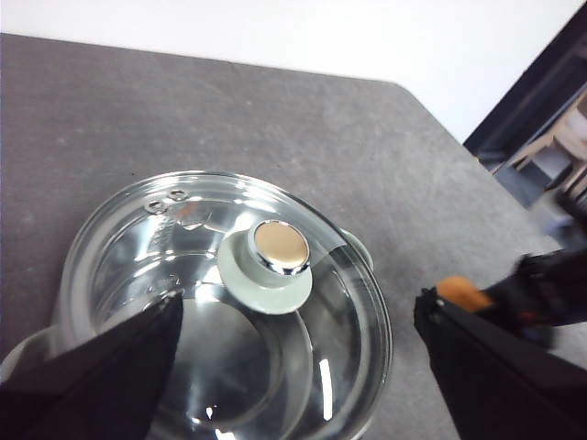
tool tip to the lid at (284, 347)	28 centimetres
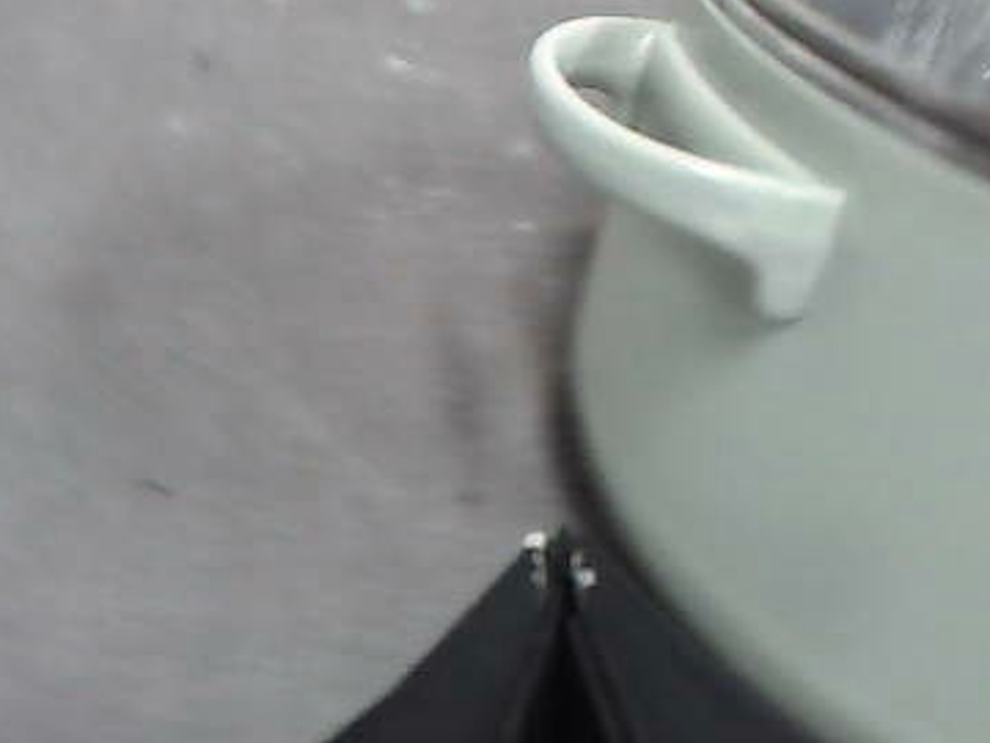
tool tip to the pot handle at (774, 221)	8 centimetres
